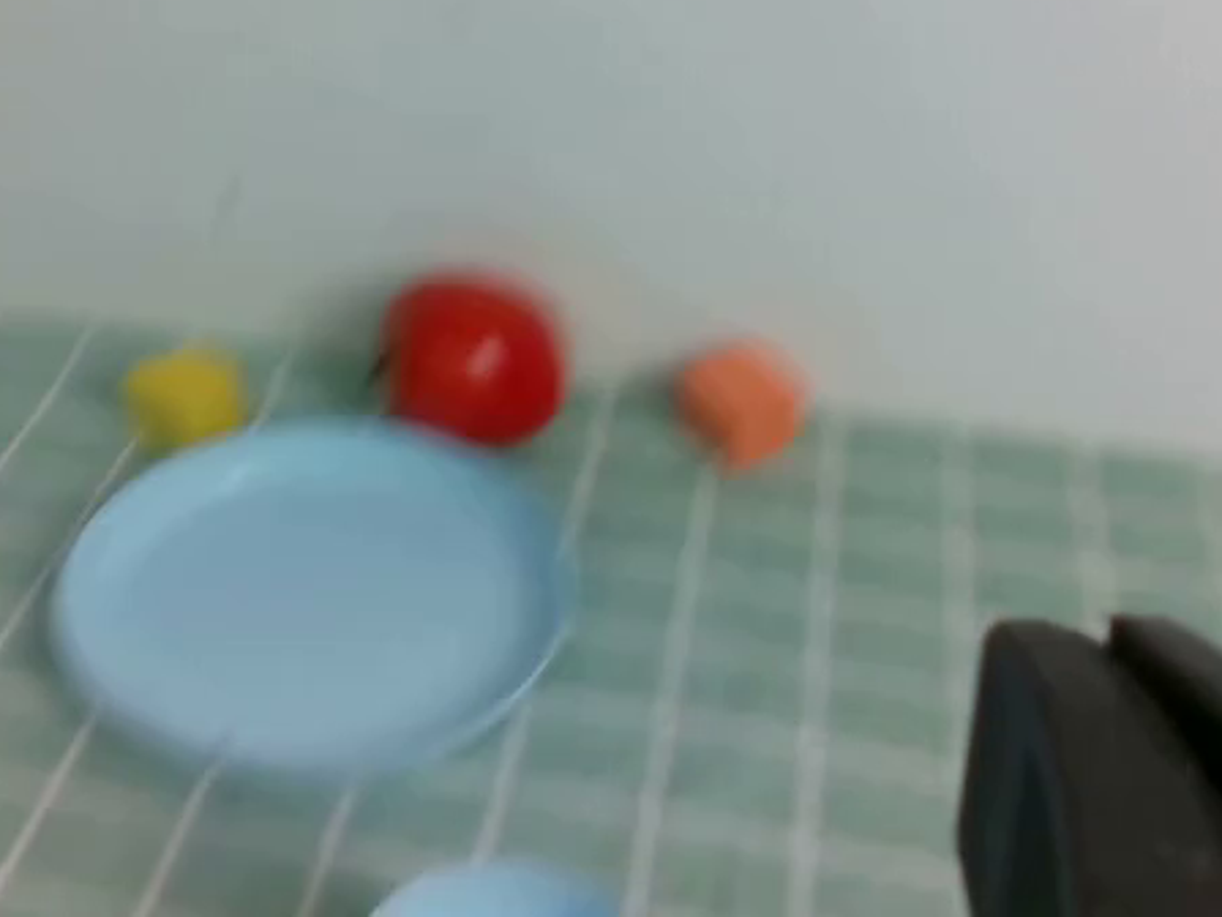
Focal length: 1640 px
Q1. Is the round light blue plate seen at column 320, row 596's width under 3.3 in?
A1. nope

